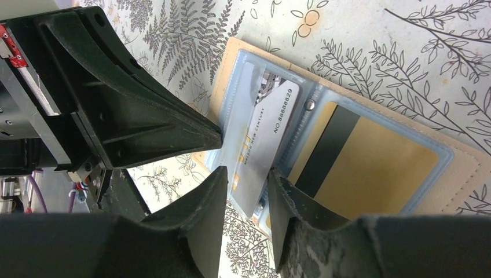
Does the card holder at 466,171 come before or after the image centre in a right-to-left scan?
Before.
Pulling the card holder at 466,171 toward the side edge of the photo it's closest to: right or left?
Right.
